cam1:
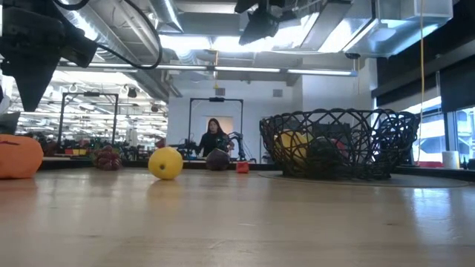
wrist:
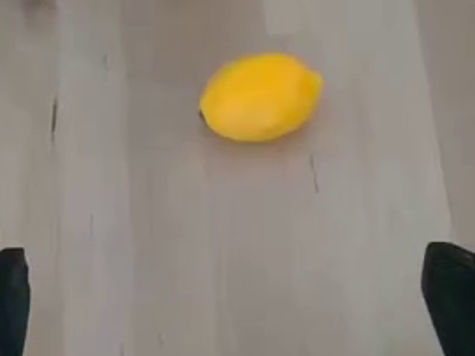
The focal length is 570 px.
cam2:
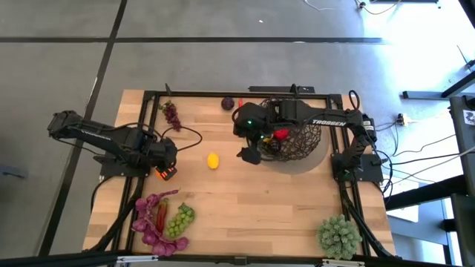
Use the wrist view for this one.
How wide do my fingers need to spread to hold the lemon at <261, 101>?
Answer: 6.8 cm
